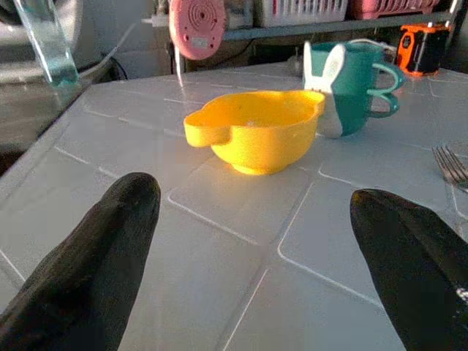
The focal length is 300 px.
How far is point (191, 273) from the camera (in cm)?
18.6
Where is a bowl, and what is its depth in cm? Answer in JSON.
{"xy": [254, 134], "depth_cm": 23.6}
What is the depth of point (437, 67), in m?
0.56
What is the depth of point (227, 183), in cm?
27.5
